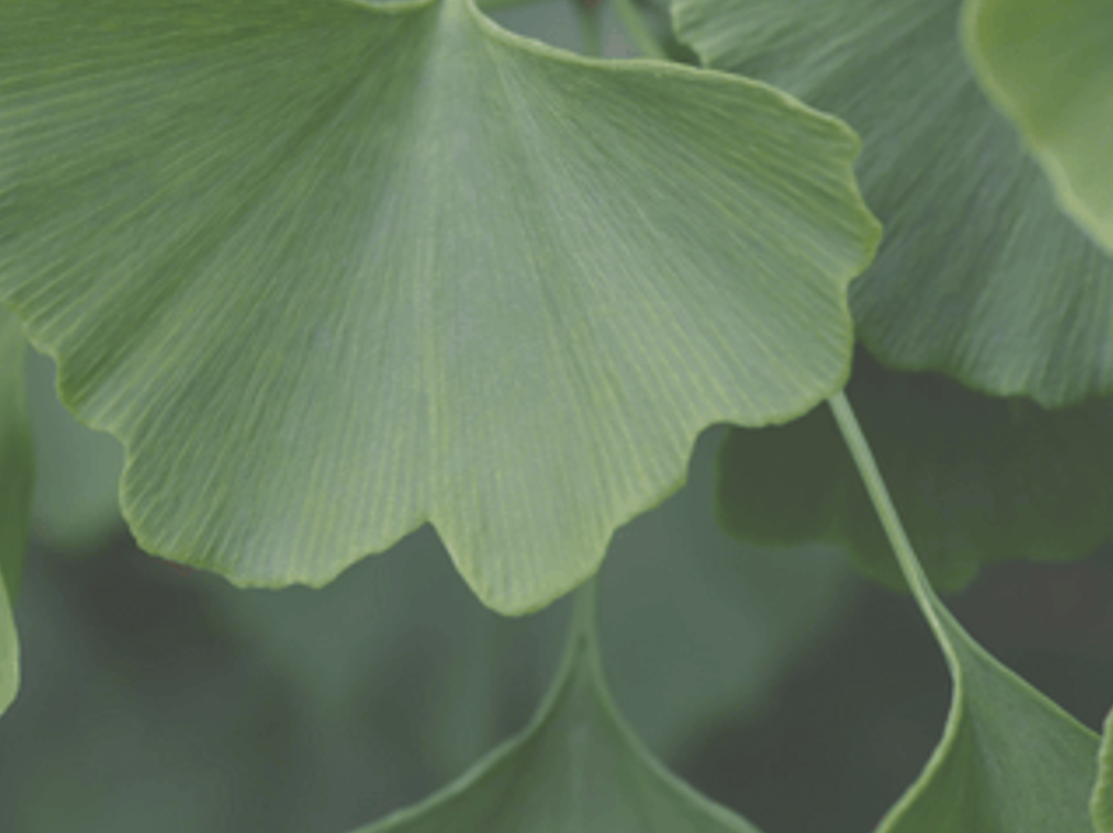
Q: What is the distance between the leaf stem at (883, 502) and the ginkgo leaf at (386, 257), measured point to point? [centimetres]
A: 4.7
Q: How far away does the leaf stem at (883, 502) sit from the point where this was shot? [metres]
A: 0.143
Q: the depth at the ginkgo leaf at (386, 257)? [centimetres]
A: 13.3
